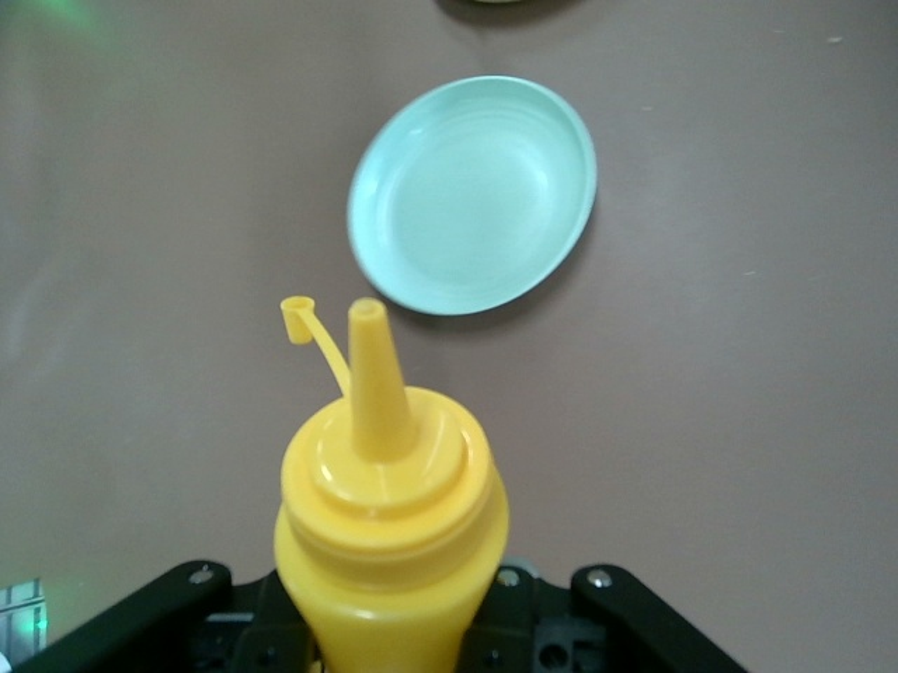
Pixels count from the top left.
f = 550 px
Could you work out how the mint-green plate seen at (472,194) must move to reach the yellow squeeze bottle seen at (386,512), in terms of the camera's left/right, up/down and forward/back? (in mm)
Left by 27 millimeters, down by 145 millimeters, back by 347 millimeters.

Is the width of the mint-green plate seen at (472,194) smaller than 400 millimeters? Reply YES or NO.
YES.

